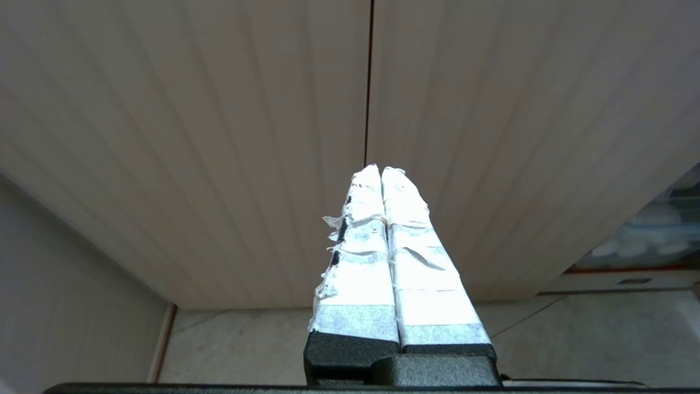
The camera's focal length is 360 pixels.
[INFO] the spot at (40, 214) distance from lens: 50.6 centimetres
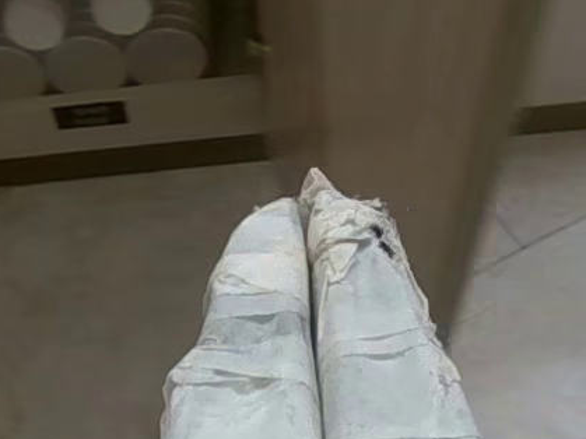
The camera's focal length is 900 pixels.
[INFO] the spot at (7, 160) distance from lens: 91.2 centimetres
